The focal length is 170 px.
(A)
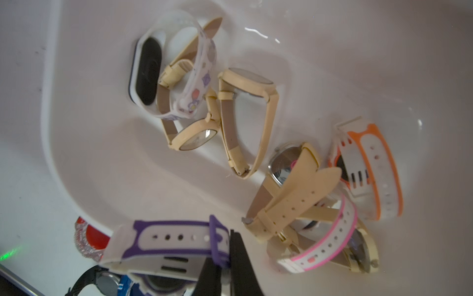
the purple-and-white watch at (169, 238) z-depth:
76 millimetres
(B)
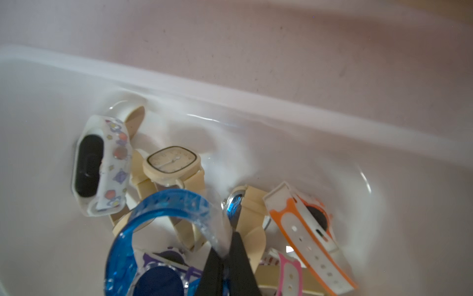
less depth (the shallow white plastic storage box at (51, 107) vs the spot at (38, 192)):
the shallow white plastic storage box at (51, 107)
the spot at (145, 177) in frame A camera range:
147 millimetres
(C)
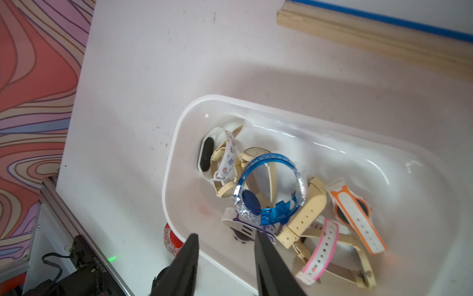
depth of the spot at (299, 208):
164 millimetres
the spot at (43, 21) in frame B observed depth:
133 millimetres
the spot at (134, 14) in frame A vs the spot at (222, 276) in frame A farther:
the spot at (134, 14) in frame A
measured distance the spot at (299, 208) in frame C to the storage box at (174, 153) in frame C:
153 millimetres
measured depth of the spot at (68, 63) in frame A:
104 millimetres
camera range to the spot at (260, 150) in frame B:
116 millimetres
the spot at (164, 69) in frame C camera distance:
284 millimetres
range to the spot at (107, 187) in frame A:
123 millimetres
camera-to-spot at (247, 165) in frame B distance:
120 millimetres
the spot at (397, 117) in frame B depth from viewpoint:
97 millimetres
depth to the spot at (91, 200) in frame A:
113 millimetres
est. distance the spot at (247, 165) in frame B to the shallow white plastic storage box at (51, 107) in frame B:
176 millimetres
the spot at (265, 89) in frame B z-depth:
109 millimetres
